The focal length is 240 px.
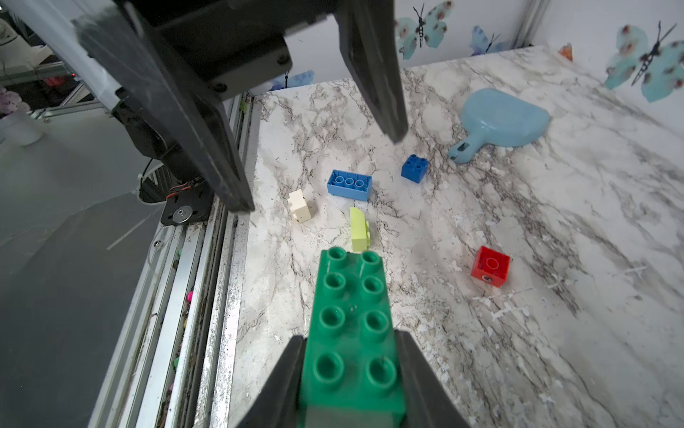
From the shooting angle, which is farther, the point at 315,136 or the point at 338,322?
the point at 315,136

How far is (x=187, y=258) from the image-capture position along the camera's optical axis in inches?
13.17

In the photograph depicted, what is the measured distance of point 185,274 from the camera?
0.322 meters

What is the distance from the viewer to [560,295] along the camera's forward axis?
0.887 feet

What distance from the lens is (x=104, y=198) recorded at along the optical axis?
41.5 cm

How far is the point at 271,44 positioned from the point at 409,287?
26.3cm

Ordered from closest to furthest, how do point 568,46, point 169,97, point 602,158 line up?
point 169,97 < point 602,158 < point 568,46

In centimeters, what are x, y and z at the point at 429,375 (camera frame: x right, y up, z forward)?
(2.6, -4.6, 7.2)

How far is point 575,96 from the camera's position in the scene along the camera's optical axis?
18.17 inches

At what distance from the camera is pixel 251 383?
0.251 meters

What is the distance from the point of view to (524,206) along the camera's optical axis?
13.29 inches

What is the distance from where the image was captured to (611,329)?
0.248 m

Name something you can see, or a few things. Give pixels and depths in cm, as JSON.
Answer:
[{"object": "blue oblong brick", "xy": [349, 183], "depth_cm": 37.2}, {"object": "white brick", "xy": [300, 205], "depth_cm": 33.5}, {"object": "long green lego brick", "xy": [351, 325], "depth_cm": 8.7}, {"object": "lime brick", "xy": [358, 230], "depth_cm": 30.4}, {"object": "blue square brick", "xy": [415, 168], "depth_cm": 36.4}, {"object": "pale blue scoop", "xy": [500, 123], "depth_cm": 39.8}]

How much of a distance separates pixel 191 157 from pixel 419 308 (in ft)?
0.870

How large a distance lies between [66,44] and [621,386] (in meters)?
0.620

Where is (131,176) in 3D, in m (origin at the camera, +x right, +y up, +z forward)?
(-0.392, 0.062, 0.441)

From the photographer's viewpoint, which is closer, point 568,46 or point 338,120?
point 338,120
